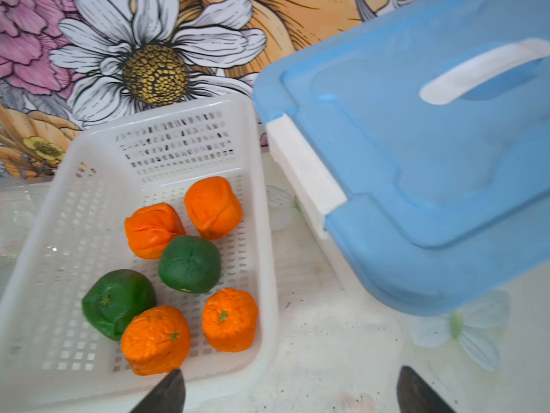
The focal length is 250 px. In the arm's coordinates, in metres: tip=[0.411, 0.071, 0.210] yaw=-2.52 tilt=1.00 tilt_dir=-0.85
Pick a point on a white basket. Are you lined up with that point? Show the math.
White basket: pixel (52, 381)
Spot straight below the gripper: (318, 389)
Offset right in the image ≈ -0.247 m
Offset up in the image ≈ 0.002 m
Image right, in the arm's axes = (cos(yaw), sin(yaw)) = (cos(-2.52), sin(-2.52)) = (-0.813, -0.582)
Image up, in the arm's axes = (-sin(yaw), cos(yaw)) = (0.582, -0.813)
Move = offset right × image right + offset up × image up = -0.247 × (-0.813, -0.582) + 0.002 × (0.582, -0.813) = (0.202, 0.142) m
Target = tip + move = (0.411, 0.071) + (0.202, 0.142) = (0.613, 0.213) m
Distance to move = √(0.202² + 0.142²) = 0.247 m
Lined up (within 0.02 m)? 0.247 ≥ 0.02, so no
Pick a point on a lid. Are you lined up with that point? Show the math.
Lid: pixel (473, 112)
Spot straight below the gripper: (318, 389)
Offset right in the image ≈ 0.126 m
Offset up in the image ≈ 0.155 m
Image right, in the arm's axes = (cos(yaw), sin(yaw)) = (cos(-2.52), sin(-2.52)) = (-0.813, -0.582)
Image up, in the arm's axes = (-sin(yaw), cos(yaw)) = (0.582, -0.813)
Move = offset right × image right + offset up × image up = 0.126 × (-0.813, -0.582) + 0.155 × (0.582, -0.813) = (-0.012, -0.199) m
Target = tip + move = (0.411, 0.071) + (-0.012, -0.199) = (0.399, -0.128) m
Distance to move = √((-0.012)² + (-0.199)²) = 0.199 m
Lined up (within 0.02 m)? 0.199 ≥ 0.02, so no
